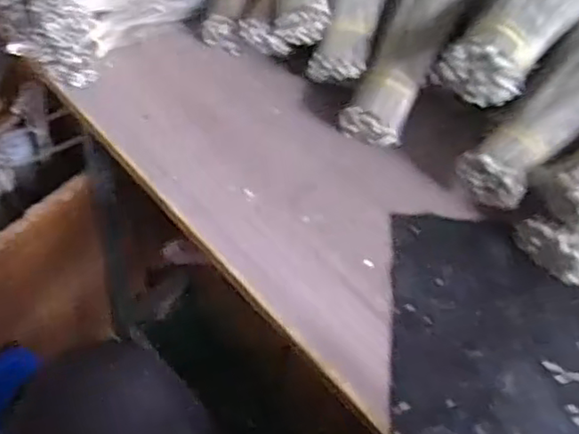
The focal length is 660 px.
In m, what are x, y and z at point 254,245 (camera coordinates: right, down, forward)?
(-0.029, 0.022, 0.520)

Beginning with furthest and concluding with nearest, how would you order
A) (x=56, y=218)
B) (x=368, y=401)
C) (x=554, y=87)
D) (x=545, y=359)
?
(x=56, y=218)
(x=554, y=87)
(x=545, y=359)
(x=368, y=401)

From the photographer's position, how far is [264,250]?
0.521 metres

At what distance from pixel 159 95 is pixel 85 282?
471 mm

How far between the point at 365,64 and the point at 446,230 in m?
0.156

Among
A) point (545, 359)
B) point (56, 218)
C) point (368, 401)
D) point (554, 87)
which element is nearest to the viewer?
point (368, 401)

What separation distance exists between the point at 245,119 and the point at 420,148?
160 mm

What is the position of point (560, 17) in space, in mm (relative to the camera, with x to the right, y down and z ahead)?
(204, -154, 557)

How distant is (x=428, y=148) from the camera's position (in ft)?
2.049

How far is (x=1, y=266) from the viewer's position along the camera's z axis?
0.770 metres

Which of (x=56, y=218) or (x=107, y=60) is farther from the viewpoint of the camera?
(x=56, y=218)

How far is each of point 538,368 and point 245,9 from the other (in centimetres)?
38.4

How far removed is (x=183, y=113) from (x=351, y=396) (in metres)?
0.290

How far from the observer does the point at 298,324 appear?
49.6 centimetres

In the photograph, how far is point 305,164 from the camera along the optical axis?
0.585 meters

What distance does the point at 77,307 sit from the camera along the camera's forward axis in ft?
3.359

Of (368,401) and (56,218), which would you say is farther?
(56,218)

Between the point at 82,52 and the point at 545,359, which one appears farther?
the point at 82,52

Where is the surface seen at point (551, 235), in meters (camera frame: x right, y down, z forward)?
(0.187, 0.013, 0.530)

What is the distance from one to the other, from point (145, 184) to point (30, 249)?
0.325 meters

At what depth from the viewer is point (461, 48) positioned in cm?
51.2

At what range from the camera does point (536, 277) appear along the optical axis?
542mm

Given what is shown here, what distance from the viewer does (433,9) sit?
23.01 inches
